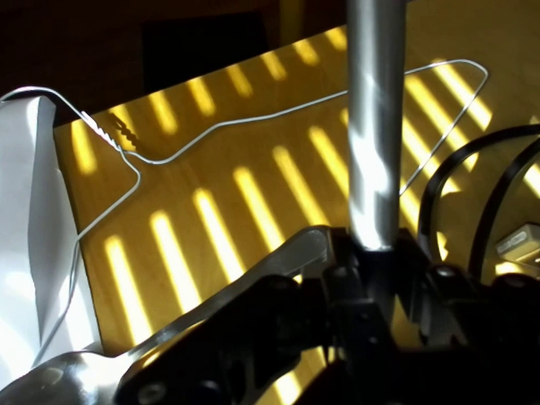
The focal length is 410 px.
I need to know which of the metal spoon at (64, 373) and the round silver handle at (376, 129) is farther from the camera.
metal spoon
I need to know which of the surface at (373, 248) and the surface at (355, 300) is farther from the camera.
surface at (373, 248)
Range to the surface at (95, 313) in centimetres? Digits only.
22.8
Is the surface at (265, 187) in excess of 20 cm from the lens? Answer yes or no.
Yes.
I'd like the distance from the camera to the surface at (519, 183). Report lengths in centimetres. Digits only.
25.5
Between the surface at (355, 300) and the round silver handle at (376, 129), how far is it in centimetres? Digits only.
5.5
What is the Euclidean distance between the metal spoon at (64, 373) and the surface at (373, 248) in centimetres? Digits only.
16.1
how far apart the surface at (104, 192) and the surface at (265, 187)
Report lengths in centimetres. Digits only.
9.8
